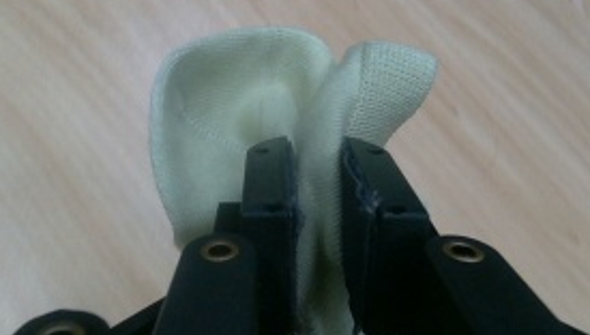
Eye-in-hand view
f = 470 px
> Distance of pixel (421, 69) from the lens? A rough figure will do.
98 millimetres.
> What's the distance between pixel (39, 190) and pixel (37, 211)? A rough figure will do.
10 millimetres.
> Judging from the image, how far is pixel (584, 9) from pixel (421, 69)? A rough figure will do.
352 millimetres.
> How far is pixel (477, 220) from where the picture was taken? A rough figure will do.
264 millimetres.
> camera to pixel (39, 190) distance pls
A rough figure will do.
201 millimetres.
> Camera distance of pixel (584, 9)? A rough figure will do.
371 millimetres.
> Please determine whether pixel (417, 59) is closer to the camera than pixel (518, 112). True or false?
True.
